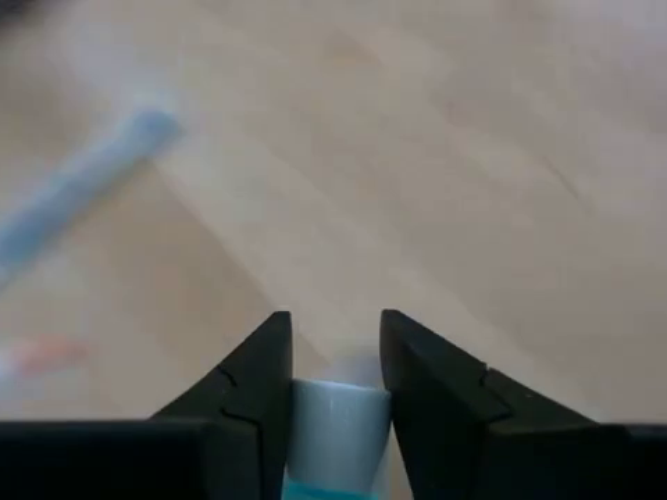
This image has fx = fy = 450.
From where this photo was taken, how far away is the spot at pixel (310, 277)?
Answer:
Its depth is about 6.7in.
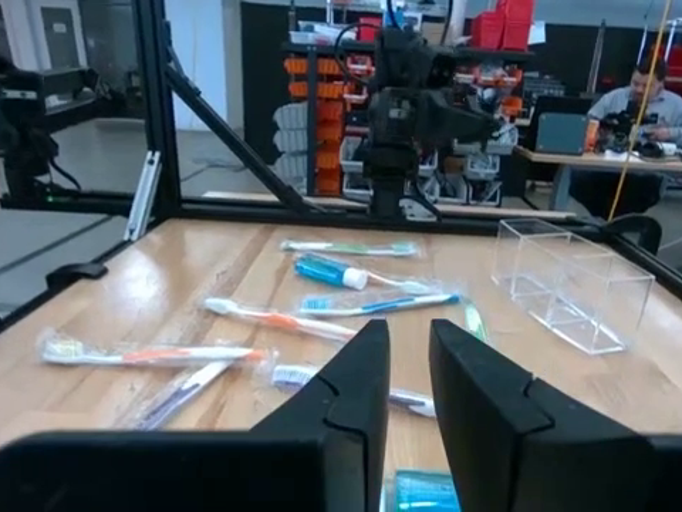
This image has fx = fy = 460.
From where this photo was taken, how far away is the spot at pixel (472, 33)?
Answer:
Its depth is about 94.8in.
